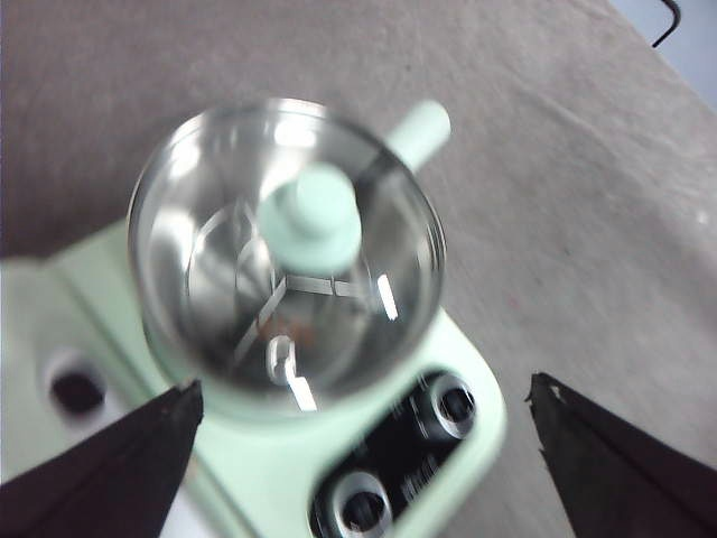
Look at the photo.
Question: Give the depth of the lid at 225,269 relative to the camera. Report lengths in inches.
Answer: 10 inches

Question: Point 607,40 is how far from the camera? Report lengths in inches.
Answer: 26 inches

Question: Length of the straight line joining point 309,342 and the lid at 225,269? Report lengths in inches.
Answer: 2 inches

